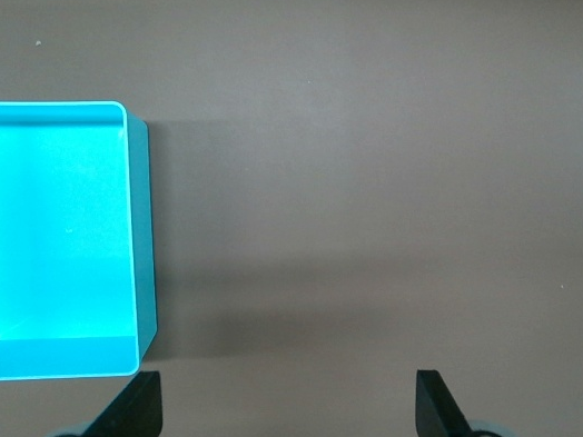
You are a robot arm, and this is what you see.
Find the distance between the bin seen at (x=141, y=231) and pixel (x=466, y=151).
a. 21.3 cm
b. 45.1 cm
b
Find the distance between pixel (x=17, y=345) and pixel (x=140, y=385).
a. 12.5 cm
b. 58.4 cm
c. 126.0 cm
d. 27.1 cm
b
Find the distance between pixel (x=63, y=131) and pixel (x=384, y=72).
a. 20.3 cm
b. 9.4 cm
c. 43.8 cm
c
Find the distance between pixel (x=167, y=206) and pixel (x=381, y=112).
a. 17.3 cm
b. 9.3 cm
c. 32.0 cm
c
